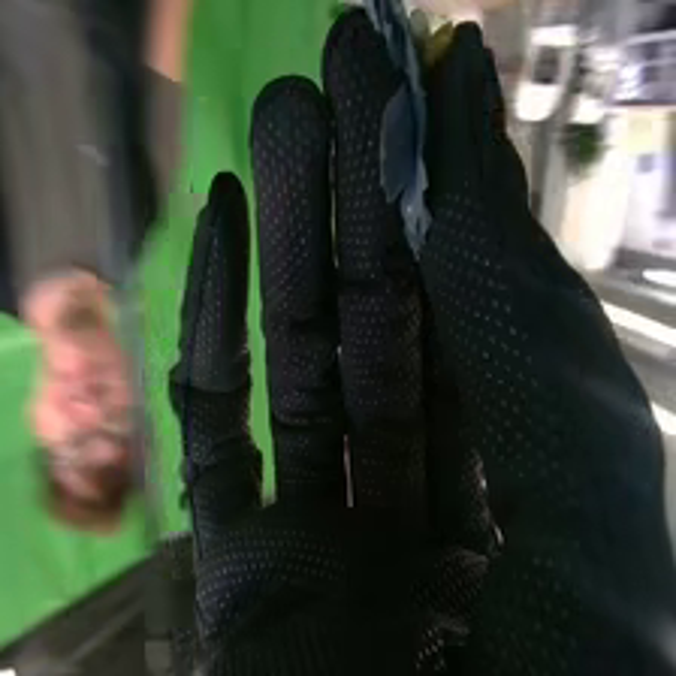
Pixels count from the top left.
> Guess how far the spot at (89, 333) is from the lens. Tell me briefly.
The camera is 26.5 inches from the spot at (89, 333).
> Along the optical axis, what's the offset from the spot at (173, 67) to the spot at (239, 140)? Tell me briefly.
Estimated 23.9 inches.
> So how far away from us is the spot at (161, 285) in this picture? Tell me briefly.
Roughly 46.3 inches.
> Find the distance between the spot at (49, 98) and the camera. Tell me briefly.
Around 22.0 inches.
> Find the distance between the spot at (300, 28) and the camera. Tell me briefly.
It's roughly 53.0 inches from the lens.
